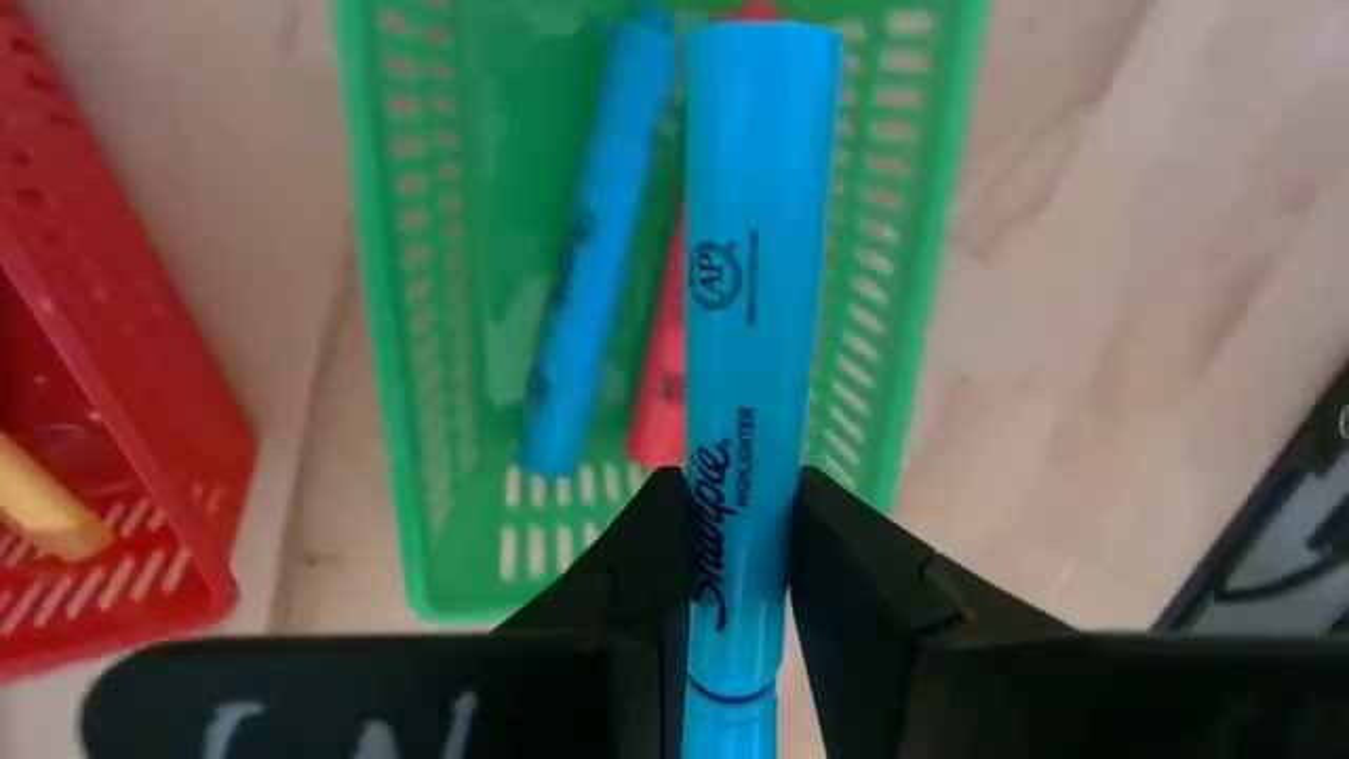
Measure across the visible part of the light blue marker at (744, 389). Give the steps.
Actual size ≈ 1.6 cm
Opposite edges: (685, 389), (807, 390)
Size in pixels = sqrt((807 - 685)^2 + (390 - 389)^2) = 122 px
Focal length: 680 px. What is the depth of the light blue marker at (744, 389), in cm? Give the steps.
Depth = focal length * actual size / size in pixels = 680 * 1.6 / 122 = 8.9 cm
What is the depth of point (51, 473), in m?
0.174
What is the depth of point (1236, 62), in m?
0.199
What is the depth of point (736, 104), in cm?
7.5
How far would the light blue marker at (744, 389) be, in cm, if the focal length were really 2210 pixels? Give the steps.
Depth = focal length * actual size / size in pixels = 2210 * 1.6 / 122 = 29.0 cm
